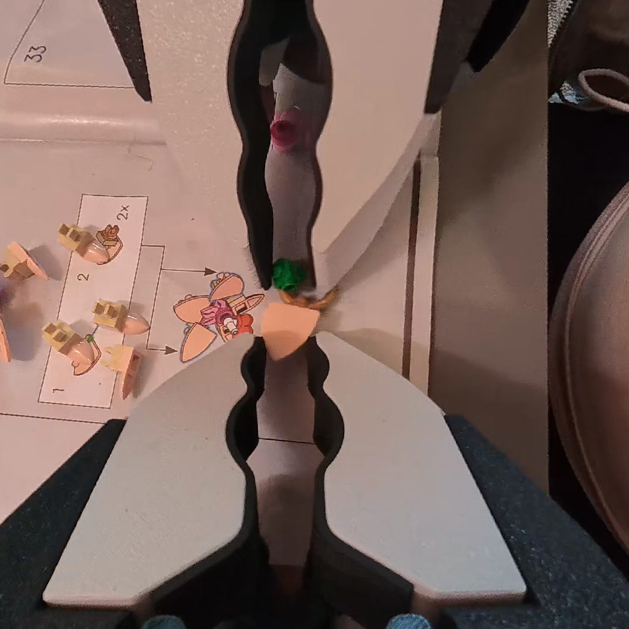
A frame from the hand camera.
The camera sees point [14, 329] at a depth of 15.4 cm.
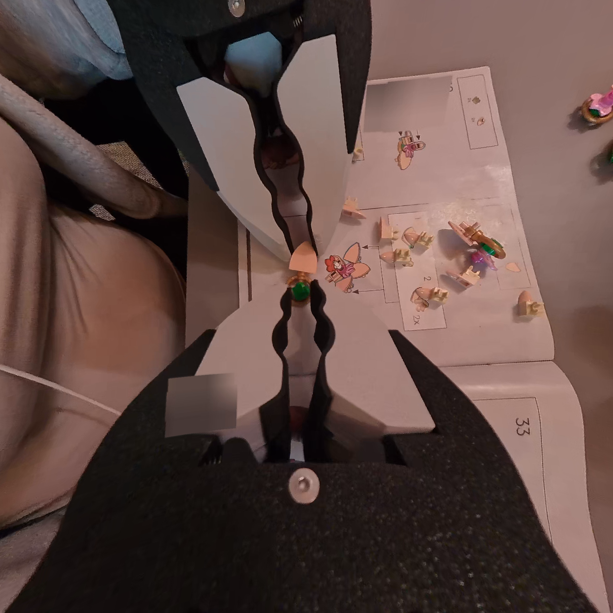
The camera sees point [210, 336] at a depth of 9.1 cm.
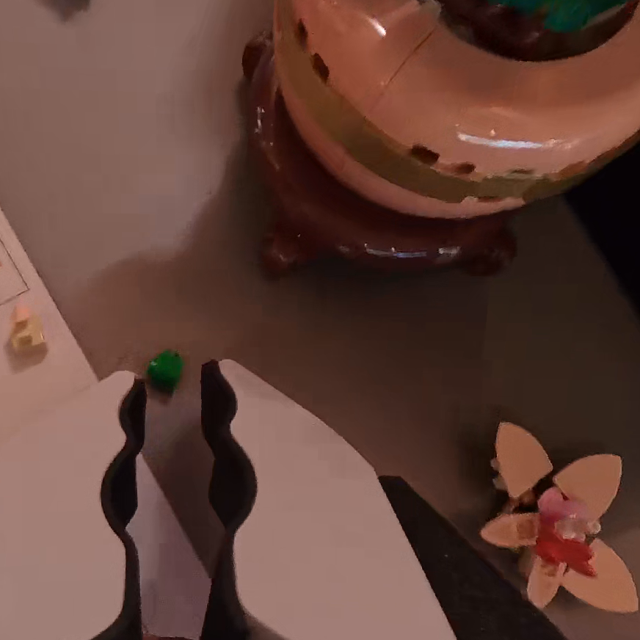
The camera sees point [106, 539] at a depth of 7.4 cm.
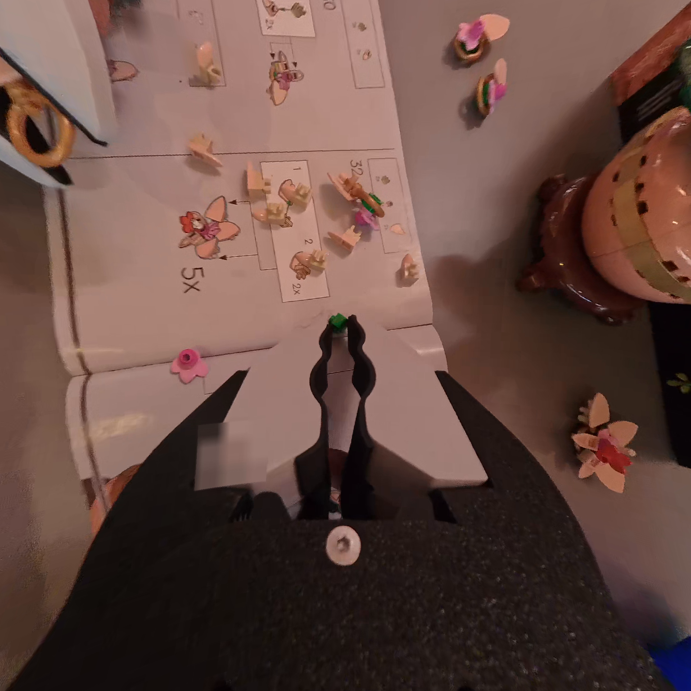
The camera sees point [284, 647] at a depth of 3.9 cm.
